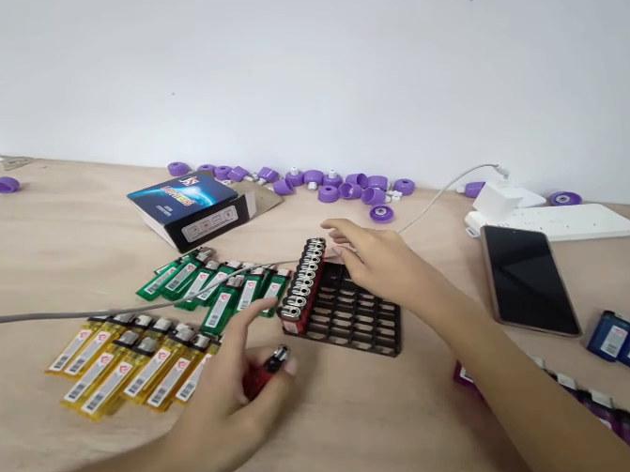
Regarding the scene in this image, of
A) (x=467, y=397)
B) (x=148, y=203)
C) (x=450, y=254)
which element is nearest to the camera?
(x=467, y=397)

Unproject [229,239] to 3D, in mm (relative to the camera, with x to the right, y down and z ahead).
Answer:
(-133, 5, 452)

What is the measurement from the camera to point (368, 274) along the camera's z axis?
0.29 m

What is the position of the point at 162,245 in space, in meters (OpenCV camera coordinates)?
(-0.238, 0.018, 0.449)

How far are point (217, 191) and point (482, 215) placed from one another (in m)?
0.41

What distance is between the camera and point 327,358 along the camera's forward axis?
0.33m

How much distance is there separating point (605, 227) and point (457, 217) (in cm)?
19.7

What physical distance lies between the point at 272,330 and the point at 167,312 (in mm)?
128

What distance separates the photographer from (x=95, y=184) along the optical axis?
0.58 metres

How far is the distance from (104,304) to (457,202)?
22.47 inches

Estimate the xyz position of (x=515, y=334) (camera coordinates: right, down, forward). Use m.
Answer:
(0.208, 0.131, 0.350)

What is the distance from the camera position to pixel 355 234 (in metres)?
0.30

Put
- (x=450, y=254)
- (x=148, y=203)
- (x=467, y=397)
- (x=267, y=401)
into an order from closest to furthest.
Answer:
(x=267, y=401)
(x=467, y=397)
(x=148, y=203)
(x=450, y=254)

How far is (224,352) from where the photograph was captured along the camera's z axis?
248 millimetres

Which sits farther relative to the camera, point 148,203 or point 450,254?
point 450,254

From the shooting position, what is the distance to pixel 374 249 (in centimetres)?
28.2

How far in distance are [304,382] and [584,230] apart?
0.47 m

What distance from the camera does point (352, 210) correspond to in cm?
50.2

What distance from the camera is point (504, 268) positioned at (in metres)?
1.16

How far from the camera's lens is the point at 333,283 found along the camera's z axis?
1.285 feet

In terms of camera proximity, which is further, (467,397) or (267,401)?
(467,397)

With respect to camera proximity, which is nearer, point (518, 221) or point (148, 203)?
point (148, 203)

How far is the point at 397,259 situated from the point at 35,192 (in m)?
0.71
